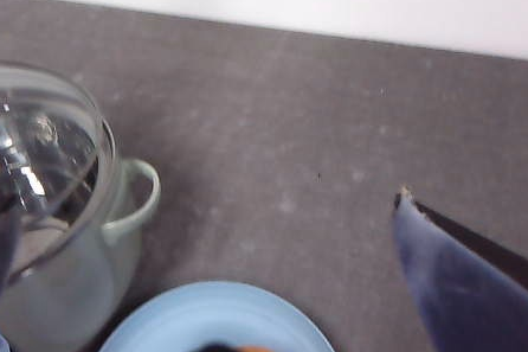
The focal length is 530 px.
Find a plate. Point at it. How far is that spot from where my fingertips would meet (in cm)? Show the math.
Where the fingertips would meet: pixel (207, 208), depth ≈ 13.4 cm
Plate: pixel (190, 317), depth ≈ 45.5 cm
Ahead = object depth - fingertip depth = 45.5 - 13.4 = 32.1 cm
Right of the fingertips ≈ -1.5 cm
Down from the fingertips ≈ 15.4 cm
Distance = √(ahead² + right² + down²) = √(32.1² + (-1.5)² + 15.4²) = 35.6 cm
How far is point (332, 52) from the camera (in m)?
0.76
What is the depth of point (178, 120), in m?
0.67
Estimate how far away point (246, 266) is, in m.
0.50
